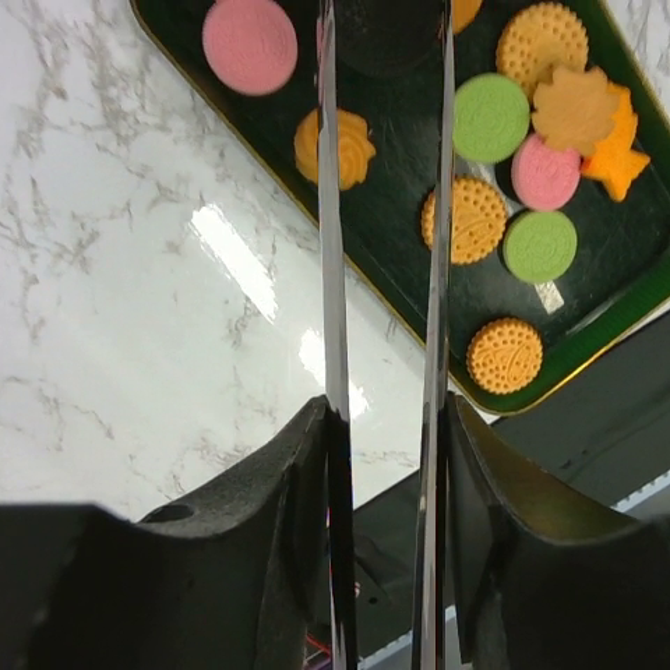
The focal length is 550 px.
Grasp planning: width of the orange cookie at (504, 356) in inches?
My estimate is 1.9 inches.

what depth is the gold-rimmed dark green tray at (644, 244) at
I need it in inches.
13.3 inches from the camera.

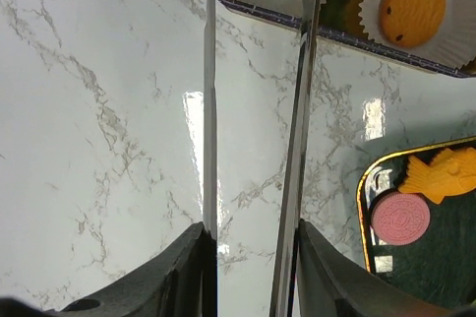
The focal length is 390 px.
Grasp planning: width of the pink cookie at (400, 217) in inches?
My estimate is 1.7 inches.

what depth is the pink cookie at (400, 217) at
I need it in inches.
11.7 inches from the camera.

